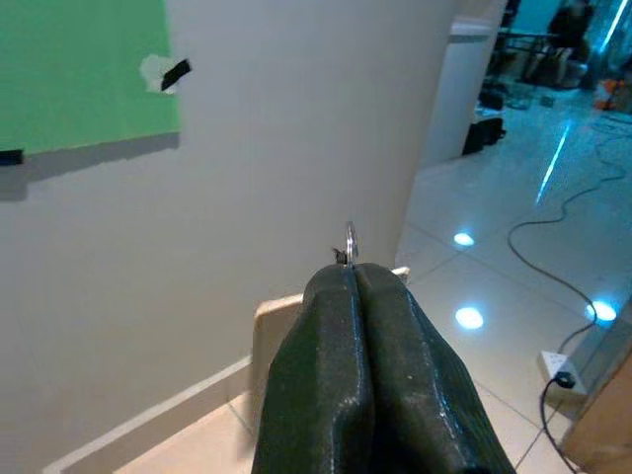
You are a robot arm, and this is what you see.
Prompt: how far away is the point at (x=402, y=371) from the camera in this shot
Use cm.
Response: 6.1 centimeters

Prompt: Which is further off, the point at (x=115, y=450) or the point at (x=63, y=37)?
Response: The point at (x=115, y=450)

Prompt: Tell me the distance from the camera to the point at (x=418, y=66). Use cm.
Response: 87.9 centimeters

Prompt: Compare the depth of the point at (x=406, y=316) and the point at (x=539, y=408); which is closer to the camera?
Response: The point at (x=406, y=316)

